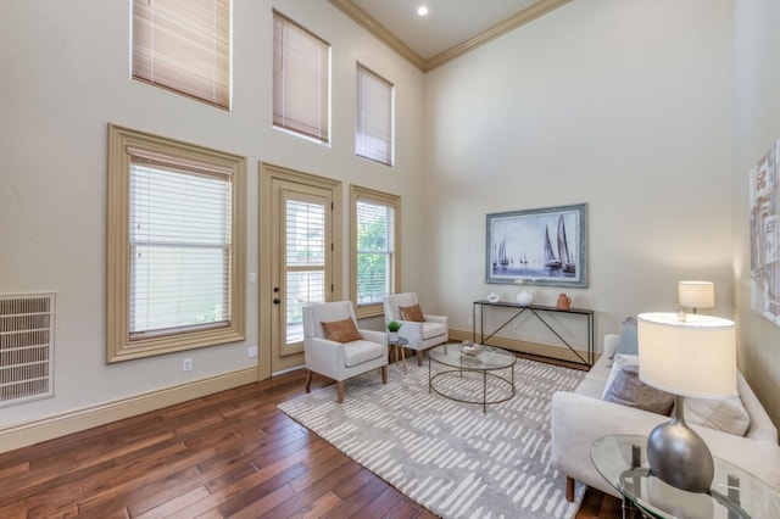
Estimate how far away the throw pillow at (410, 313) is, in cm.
450.4
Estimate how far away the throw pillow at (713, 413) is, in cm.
147.4
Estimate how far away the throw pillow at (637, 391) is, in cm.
169.2
